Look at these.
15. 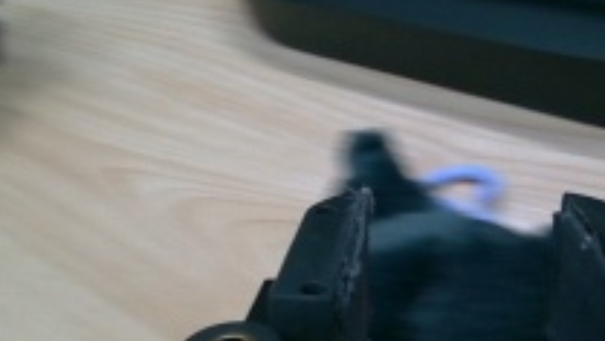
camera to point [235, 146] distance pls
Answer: approx. 27.0 cm
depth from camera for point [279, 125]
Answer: approx. 27.0 cm
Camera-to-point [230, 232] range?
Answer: approx. 23.6 cm
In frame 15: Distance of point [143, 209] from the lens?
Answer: approx. 26.2 cm
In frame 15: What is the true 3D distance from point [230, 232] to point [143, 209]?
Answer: approx. 4.4 cm
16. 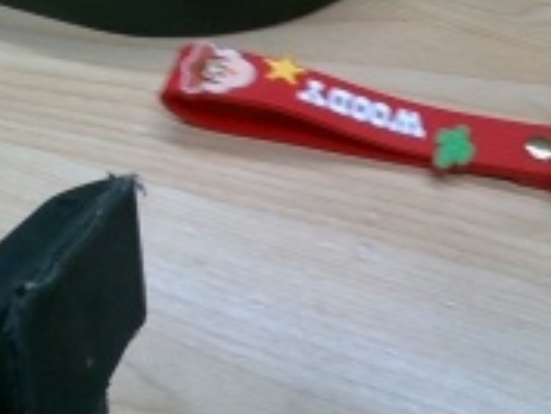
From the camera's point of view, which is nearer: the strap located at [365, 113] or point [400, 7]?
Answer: the strap located at [365, 113]
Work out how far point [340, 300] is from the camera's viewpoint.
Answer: approx. 14.7 cm
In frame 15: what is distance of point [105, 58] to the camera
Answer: approx. 35.7 cm
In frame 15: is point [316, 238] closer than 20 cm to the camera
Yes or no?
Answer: yes
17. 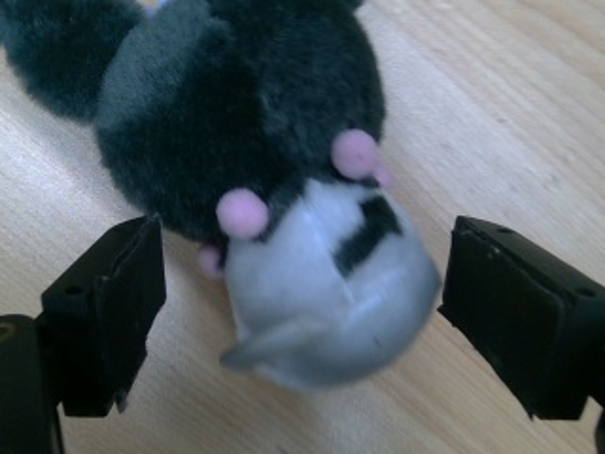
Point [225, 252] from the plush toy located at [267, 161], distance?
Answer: approx. 2.1 cm
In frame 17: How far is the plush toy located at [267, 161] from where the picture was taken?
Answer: approx. 8.6 cm
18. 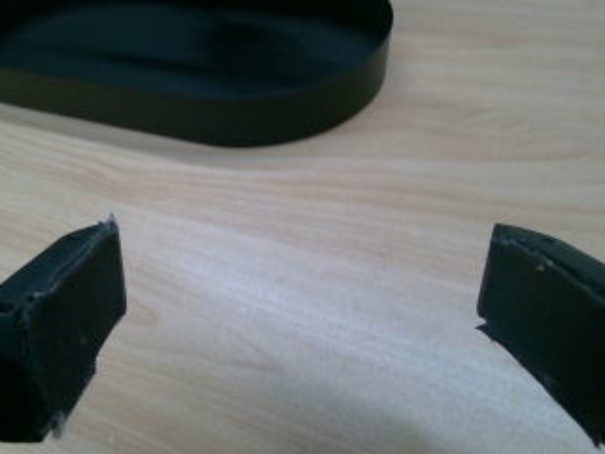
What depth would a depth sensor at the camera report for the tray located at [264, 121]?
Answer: approx. 19.4 cm
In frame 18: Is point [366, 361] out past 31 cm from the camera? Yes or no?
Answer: no
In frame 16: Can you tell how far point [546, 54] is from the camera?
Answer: approx. 19.6 cm
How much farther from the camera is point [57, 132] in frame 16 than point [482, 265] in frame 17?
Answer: 9.2 cm
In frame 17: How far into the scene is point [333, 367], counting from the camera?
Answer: approx. 8.8 cm
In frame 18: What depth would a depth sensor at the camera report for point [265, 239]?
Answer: approx. 17.0 cm
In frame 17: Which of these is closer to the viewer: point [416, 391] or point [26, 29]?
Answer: point [26, 29]
